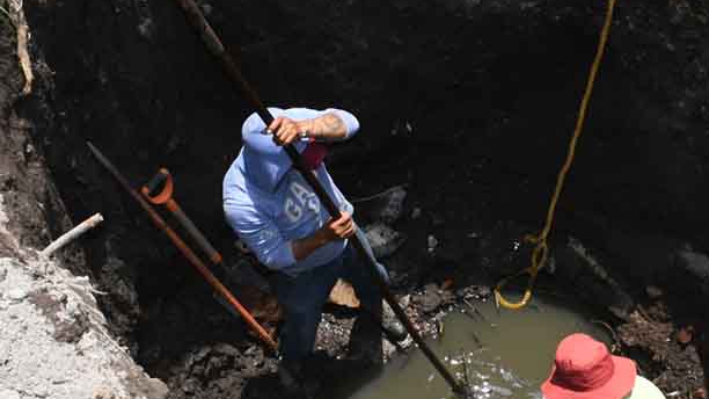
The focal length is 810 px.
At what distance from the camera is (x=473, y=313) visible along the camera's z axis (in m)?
4.83

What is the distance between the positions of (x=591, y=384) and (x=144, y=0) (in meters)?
2.85

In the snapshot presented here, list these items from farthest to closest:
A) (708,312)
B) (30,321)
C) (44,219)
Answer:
(708,312) > (44,219) > (30,321)

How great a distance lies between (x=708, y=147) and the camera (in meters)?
3.92

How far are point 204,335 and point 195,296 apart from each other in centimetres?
21

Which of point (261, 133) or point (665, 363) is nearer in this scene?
point (261, 133)

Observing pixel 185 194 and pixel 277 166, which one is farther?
pixel 185 194

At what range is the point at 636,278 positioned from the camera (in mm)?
4507

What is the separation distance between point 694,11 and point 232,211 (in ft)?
7.61

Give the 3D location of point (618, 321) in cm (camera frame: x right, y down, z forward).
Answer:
(153, 71, 453)

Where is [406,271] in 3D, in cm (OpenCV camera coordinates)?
(32, 44, 487)

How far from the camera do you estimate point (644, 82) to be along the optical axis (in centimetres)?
414

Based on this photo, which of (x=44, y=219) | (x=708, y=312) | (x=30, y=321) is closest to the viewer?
(x=30, y=321)

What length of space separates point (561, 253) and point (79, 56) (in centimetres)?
284

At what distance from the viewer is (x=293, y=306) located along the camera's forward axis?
3905mm

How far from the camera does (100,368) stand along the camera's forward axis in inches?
94.9

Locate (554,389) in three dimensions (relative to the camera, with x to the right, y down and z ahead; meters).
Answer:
(0.65, 0.62, 2.57)

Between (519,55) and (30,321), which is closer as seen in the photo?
(30,321)

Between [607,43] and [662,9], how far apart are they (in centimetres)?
40

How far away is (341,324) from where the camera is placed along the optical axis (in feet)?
15.4

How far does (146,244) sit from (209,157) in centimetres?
70

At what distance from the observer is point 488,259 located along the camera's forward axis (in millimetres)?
4902

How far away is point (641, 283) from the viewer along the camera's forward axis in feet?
14.7
